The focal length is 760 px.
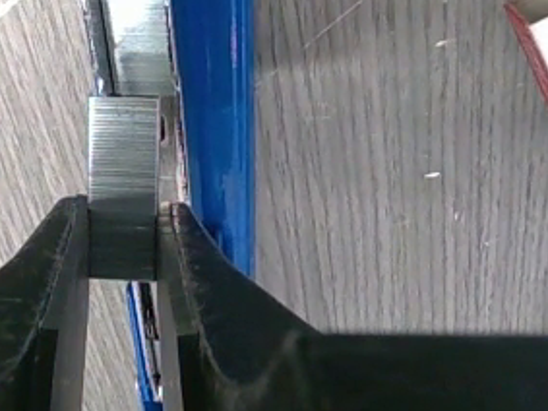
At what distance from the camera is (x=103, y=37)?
131 mm

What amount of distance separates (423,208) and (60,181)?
9.1 cm

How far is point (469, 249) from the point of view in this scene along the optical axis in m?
0.200

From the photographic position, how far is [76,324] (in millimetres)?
100

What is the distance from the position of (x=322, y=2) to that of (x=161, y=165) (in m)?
0.052

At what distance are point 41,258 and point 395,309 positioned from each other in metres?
0.129

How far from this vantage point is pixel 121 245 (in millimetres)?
134

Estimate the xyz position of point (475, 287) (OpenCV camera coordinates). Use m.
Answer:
(0.050, 0.020, 0.209)

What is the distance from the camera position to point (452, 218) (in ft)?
0.638

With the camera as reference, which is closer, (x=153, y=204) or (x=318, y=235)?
(x=153, y=204)

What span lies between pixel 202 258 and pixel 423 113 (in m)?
0.083

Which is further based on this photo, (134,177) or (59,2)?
(59,2)

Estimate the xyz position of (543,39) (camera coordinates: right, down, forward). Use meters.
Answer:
(0.048, -0.030, 0.144)

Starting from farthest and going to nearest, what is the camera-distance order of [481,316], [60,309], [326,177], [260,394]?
[481,316] > [326,177] > [60,309] > [260,394]

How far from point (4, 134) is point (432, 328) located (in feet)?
0.411

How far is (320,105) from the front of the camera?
175mm

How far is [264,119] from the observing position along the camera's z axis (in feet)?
0.587

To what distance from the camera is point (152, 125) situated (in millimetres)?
129

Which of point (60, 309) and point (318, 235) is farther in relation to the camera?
point (318, 235)

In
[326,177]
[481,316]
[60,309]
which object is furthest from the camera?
[481,316]

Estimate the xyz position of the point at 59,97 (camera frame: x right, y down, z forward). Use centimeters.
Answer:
(-5.2, -2.6, 17.8)

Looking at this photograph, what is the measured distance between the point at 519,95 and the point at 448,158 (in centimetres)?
2.1

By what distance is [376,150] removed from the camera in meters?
0.183
